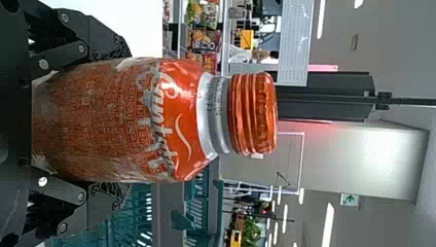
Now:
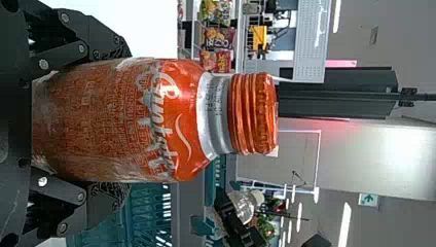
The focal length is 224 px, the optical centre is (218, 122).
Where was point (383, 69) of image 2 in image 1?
[361, 74]
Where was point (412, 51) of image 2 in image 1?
[389, 58]
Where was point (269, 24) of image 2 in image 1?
[256, 28]
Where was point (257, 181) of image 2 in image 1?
[243, 183]
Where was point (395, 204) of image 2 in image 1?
[374, 203]
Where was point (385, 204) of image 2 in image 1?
[365, 204]
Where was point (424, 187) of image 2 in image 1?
[399, 187]
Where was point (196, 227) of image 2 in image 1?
[176, 223]
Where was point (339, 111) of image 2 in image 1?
[321, 114]
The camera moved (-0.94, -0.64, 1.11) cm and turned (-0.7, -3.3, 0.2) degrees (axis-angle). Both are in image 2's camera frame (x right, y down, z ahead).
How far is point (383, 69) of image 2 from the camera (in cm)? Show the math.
In image 1: (361, 74)
Lens distortion: small
Without the rotation = (361, 74) rotated by (0.7, 3.3, -0.2) degrees = (380, 69)
Shift in x = 380 − 383 = -3 px, too small to triangulate
Depth by eye ≈ 143.5 cm
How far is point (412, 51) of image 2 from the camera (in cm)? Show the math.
In image 1: (389, 58)
Lens distortion: small
Without the rotation = (389, 58) rotated by (0.7, 3.3, -0.2) degrees = (411, 51)
Shift in x = 411 − 412 = -1 px, too small to triangulate
Depth by eye ≈ 258.3 cm
